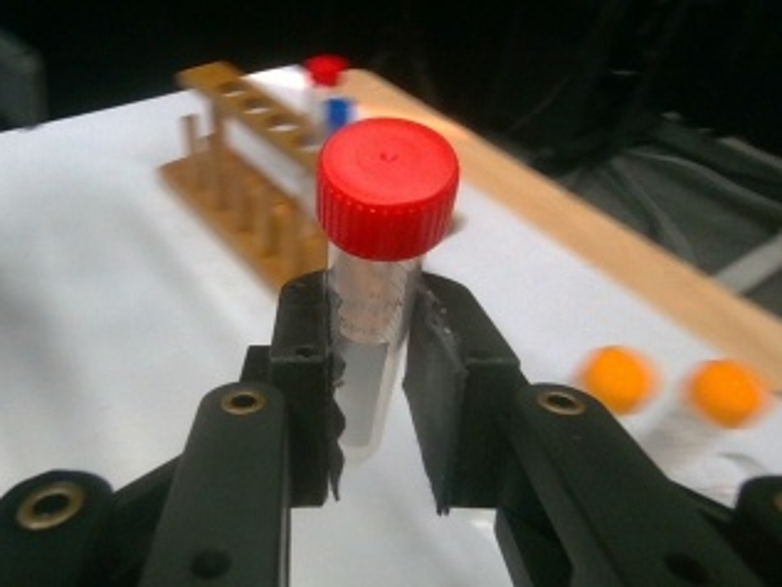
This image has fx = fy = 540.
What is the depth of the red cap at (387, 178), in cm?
6.9
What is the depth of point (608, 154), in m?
1.587
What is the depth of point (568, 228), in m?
0.460
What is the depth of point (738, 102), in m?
1.741
